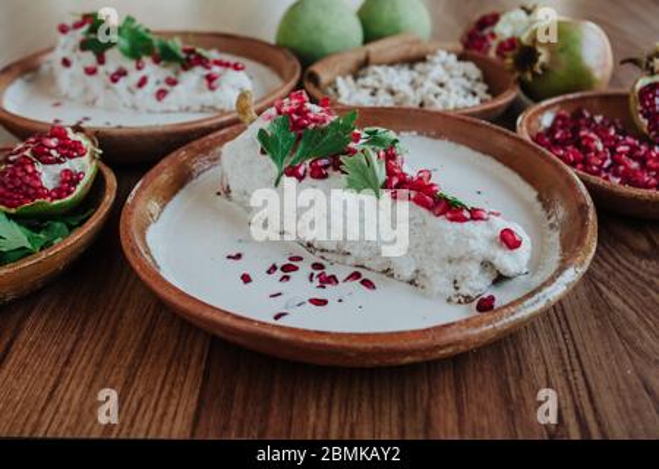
From where the camera sits, does point <49, 107> lie nearer than point <507, 394>? Answer: no
Give the depth of the whole pomegranate at pixel <563, 59> relative to the camera. (Unit: cm) Reply in plain English. Answer: About 80.9 centimetres.
What depth does the camera see point <233, 324> at? (Unit: cm) Reply in plain English. Answer: Roughly 55.5 centimetres from the viewpoint.
need distance the whole pomegranate at pixel <563, 59> to point <49, 107>
(Unit: cm) Reply in plain English. Answer: That's roughly 41.9 centimetres.
Along the viewing direction, how far away is point <564, 393>? (Unit: cm) Reply in plain English. Answer: Close to 57.3 centimetres.
Determine the distance from point <507, 394> to point <564, 393>. (Unit: cm) Reply in plain English. Answer: Roughly 3.2 centimetres.
